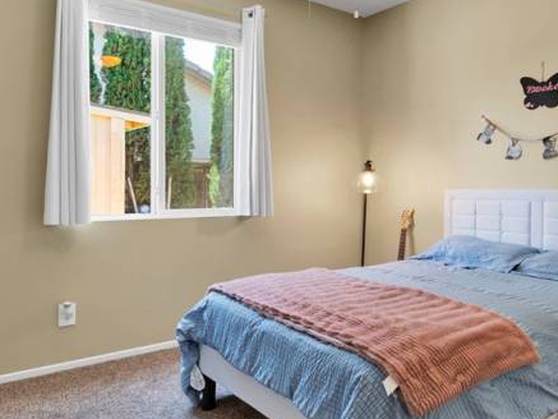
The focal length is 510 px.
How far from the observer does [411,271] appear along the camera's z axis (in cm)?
321

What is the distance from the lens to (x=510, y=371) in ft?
6.04

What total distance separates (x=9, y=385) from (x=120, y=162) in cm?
154

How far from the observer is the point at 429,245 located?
4.26 meters

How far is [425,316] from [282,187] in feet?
7.88

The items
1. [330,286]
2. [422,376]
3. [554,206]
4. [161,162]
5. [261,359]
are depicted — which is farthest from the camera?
[161,162]

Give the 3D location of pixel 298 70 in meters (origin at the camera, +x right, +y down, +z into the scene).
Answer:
(0.18, -1.21, 4.38)

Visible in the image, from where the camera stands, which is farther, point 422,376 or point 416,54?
point 416,54

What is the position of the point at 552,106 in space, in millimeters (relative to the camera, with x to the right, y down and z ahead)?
(1882, -707, 3316)

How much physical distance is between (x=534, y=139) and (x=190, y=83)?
102 inches

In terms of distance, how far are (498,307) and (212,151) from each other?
2548 mm

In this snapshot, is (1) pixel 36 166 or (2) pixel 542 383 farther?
(1) pixel 36 166

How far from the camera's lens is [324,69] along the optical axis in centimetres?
457

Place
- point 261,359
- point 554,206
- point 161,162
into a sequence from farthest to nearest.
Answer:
point 161,162 → point 554,206 → point 261,359

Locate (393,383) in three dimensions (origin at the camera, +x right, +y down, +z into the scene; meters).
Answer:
(0.38, 0.56, 1.64)

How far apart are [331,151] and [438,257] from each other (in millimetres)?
1539

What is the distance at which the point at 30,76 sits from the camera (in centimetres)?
326

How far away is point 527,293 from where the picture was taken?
253 centimetres

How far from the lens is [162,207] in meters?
3.85

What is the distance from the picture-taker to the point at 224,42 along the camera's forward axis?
3.98 metres

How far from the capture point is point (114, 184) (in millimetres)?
3700

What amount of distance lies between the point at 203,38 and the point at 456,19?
201 cm

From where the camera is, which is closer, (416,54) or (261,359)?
(261,359)
